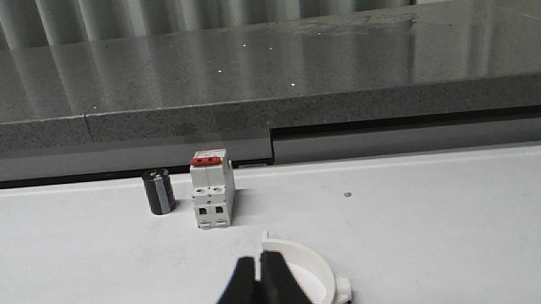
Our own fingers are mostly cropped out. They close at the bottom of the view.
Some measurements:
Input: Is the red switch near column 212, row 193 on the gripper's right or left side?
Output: left
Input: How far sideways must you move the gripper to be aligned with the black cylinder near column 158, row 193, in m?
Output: left 0.115
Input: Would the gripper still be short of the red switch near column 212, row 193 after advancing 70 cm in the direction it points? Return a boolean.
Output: False
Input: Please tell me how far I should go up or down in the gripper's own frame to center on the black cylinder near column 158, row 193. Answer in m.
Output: down 0.131
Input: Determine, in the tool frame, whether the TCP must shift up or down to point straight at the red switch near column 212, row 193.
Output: down
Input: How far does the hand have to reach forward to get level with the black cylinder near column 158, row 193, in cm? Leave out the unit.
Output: 35.9
